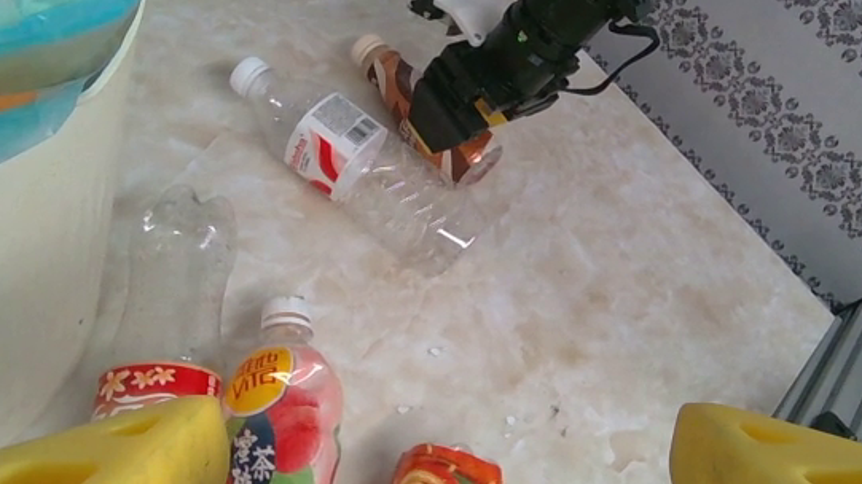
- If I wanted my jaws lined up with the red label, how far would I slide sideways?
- left 15.9 cm
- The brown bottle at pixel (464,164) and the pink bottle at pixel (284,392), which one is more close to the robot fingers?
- the pink bottle
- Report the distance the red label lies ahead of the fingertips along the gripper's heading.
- 16.6 cm
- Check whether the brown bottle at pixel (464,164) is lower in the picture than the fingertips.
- no
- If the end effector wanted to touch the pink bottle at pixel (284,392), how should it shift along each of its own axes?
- left 8.7 cm, down 16.2 cm, forward 18.2 cm
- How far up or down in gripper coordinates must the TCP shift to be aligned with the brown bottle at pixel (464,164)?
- down 12.5 cm
